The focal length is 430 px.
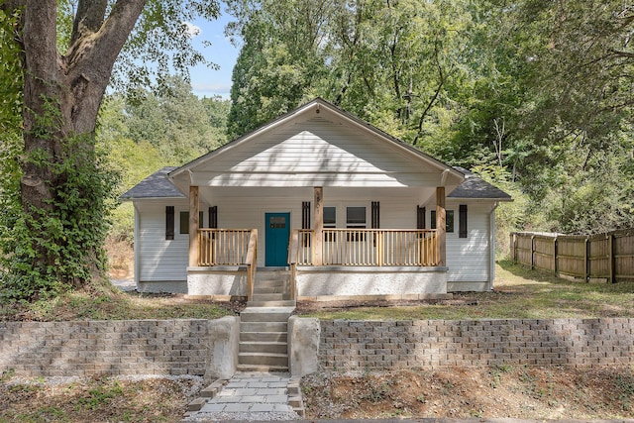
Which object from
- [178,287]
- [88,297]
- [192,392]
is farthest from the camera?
[178,287]

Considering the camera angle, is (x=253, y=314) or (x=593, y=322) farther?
(x=253, y=314)

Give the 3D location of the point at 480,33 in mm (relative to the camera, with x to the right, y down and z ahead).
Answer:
(9052, -9846, 24016)

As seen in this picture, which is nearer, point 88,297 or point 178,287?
point 88,297

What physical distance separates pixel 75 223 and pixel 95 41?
13.2 feet

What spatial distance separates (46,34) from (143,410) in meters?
7.12

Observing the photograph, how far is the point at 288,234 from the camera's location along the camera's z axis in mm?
14242

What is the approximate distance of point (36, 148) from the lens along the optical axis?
867cm

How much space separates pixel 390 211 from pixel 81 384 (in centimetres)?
1010

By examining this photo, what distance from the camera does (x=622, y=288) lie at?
12164 mm

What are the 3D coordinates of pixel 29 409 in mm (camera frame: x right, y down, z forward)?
(-3903, 2687, 5898)

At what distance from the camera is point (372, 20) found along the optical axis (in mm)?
25156

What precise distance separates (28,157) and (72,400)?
15.7 ft

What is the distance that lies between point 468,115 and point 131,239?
826 inches

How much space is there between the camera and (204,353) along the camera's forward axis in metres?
7.02

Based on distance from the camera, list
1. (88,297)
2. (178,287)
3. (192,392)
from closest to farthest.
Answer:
1. (192,392)
2. (88,297)
3. (178,287)

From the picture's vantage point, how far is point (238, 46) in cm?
2750

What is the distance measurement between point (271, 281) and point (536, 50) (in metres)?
11.3

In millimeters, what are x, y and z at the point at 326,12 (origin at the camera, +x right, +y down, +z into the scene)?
(557, -11795, 25766)

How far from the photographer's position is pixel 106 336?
23.1 feet

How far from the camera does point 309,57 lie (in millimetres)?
26500

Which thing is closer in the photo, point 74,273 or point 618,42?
point 74,273

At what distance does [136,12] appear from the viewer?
1002cm
